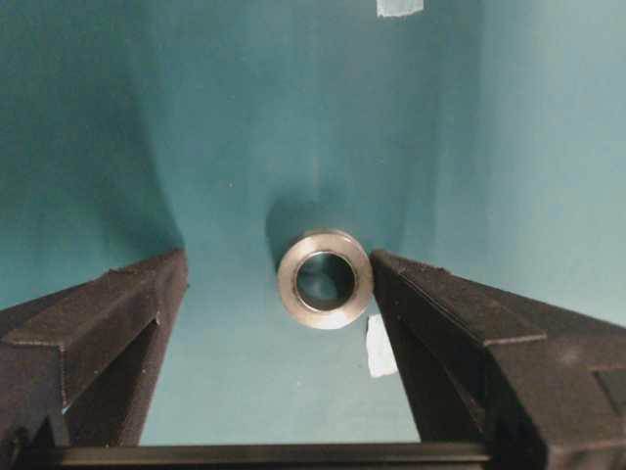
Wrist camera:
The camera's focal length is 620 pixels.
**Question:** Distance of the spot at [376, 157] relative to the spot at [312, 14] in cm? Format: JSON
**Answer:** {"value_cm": 3.6}

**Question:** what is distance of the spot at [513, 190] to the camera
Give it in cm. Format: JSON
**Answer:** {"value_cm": 14.9}

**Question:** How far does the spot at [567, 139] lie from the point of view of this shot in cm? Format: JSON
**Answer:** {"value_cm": 14.6}

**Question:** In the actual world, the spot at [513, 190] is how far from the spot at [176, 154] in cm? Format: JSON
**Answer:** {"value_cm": 8.1}

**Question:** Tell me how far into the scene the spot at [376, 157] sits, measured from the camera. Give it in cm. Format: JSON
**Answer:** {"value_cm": 14.8}

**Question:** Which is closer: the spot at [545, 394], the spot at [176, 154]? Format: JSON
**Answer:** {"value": "spot at [545, 394]"}

